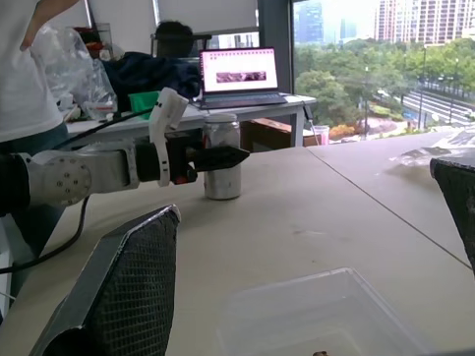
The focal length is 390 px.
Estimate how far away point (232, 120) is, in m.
0.504
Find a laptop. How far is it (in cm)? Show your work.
Position in the image: (238, 76)
Edge pixels: (202, 80), (277, 76)
Span in pixels = √((277 − 202)² + (80 − 76)²) = 75 px
Physical span ≈ 32.0 cm
Depth = focal length × physical span ÷ span in pixels = 390 × 32.0 ÷ 75 = 166.4 cm
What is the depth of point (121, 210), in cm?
48.4
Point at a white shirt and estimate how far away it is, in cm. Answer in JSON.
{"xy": [6, 103], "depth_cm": 96.7}
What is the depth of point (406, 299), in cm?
31.1
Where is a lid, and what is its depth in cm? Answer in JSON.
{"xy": [220, 116], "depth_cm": 50.0}
